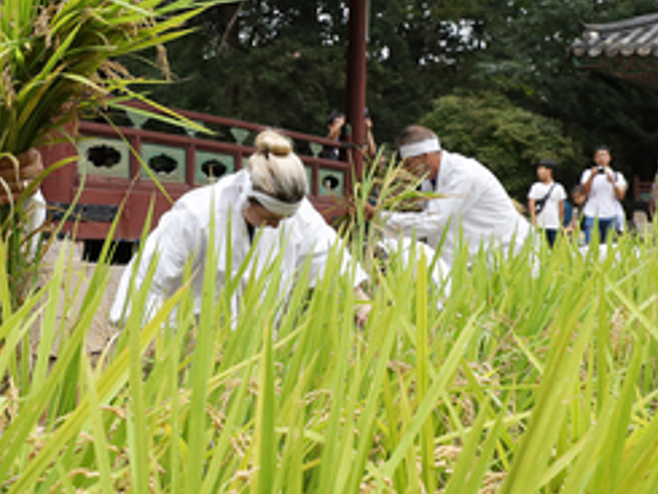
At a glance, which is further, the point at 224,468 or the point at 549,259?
the point at 549,259

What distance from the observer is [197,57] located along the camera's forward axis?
45.6ft

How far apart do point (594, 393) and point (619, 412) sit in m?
0.32

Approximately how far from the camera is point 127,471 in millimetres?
651

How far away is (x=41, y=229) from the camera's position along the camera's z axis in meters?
1.10

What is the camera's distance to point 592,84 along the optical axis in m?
15.6

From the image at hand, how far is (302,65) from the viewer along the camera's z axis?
13801mm

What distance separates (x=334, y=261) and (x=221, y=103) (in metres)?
12.8

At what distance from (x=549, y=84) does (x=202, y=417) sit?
15273 millimetres

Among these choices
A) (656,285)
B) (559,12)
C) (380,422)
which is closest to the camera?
(380,422)

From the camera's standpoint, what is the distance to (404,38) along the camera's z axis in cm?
1620

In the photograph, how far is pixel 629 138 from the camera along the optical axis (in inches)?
619

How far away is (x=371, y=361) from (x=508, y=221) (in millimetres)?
3120

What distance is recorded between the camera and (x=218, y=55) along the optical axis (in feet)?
45.3

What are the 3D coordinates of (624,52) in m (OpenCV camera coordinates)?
(3.91, -2.60, 12.56)

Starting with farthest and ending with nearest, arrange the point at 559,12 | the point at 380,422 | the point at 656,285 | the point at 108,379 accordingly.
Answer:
the point at 559,12 → the point at 656,285 → the point at 380,422 → the point at 108,379

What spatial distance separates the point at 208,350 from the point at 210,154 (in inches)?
219

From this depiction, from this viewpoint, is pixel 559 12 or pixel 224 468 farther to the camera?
pixel 559 12

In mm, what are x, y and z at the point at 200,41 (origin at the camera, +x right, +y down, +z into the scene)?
(-2029, -3201, 14207)

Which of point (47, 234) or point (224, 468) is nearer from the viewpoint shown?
point (224, 468)

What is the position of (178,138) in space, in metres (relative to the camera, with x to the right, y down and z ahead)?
(-0.95, -0.68, 5.70)

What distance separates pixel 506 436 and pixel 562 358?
0.89ft

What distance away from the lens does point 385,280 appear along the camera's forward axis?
4.29 ft
